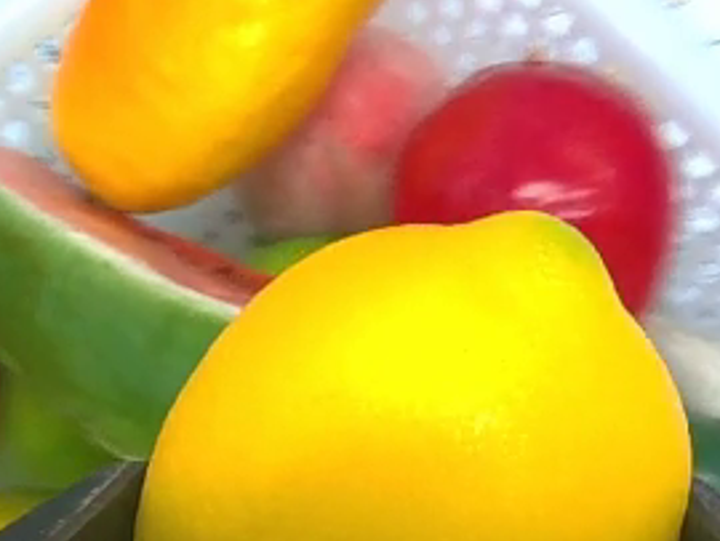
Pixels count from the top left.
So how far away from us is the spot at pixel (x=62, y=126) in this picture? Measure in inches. ~10.2 inches.
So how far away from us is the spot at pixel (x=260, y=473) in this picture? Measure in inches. ~4.6 inches.
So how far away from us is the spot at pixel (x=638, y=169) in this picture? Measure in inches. ~9.4 inches.
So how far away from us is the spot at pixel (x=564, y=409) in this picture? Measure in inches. ~4.6 inches.
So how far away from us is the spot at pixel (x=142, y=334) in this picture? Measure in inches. ~8.5 inches.
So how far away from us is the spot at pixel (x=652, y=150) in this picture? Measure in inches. ~9.5 inches.
